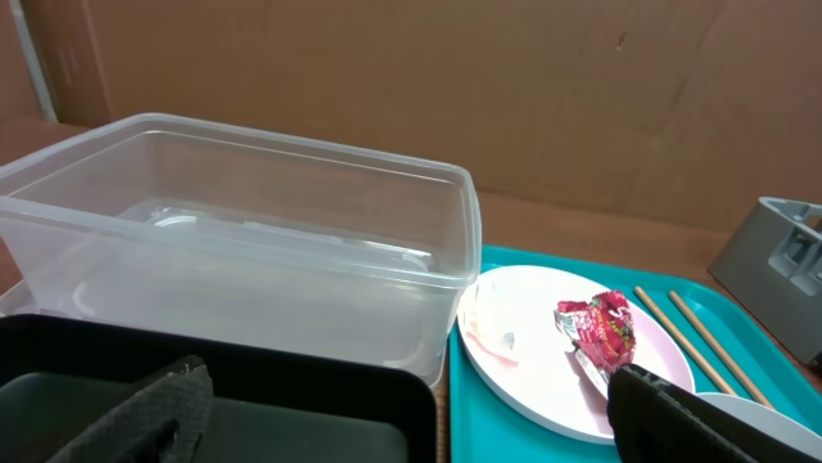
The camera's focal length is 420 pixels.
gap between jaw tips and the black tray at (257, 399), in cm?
20.5cm
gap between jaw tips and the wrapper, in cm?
28.7cm
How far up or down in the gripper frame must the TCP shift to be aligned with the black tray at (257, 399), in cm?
down by 13.7cm
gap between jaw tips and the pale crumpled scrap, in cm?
26.8cm
